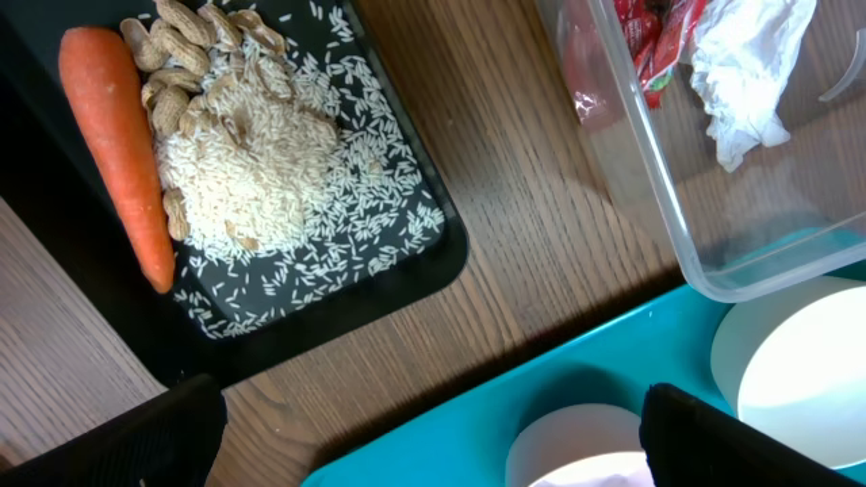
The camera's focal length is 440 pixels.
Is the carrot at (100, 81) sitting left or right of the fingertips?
left
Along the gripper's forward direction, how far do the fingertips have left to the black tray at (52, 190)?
~14.2 centimetres
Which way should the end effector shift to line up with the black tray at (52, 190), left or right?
left
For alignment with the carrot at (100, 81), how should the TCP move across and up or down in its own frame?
left by 15.2 centimetres, up by 5.2 centimetres
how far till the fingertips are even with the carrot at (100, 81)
~13.9 centimetres
